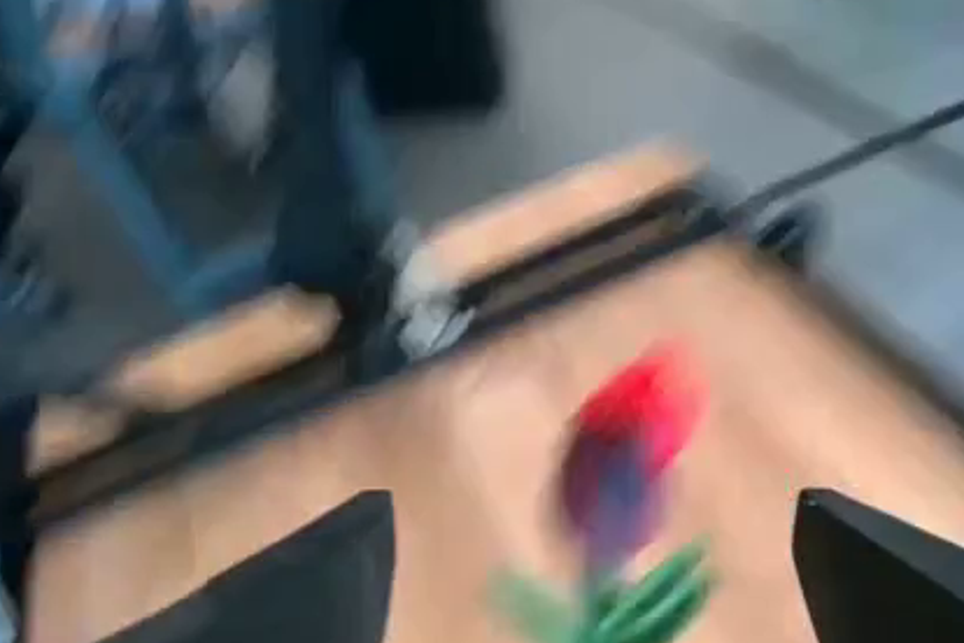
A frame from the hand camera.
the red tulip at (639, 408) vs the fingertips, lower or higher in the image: Higher
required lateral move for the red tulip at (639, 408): Right
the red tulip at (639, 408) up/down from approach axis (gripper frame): Down by 3 centimeters
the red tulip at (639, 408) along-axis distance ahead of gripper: 12 centimeters
